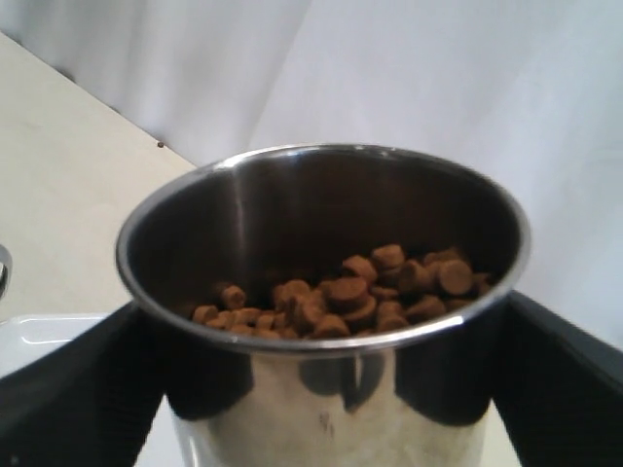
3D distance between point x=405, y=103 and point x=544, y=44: 124mm
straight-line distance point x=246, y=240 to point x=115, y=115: 541mm
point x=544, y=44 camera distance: 399mm
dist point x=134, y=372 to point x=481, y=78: 407mm
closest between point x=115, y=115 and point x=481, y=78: point x=481, y=78
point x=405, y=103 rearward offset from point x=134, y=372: 362mm
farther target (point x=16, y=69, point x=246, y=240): point x=16, y=69
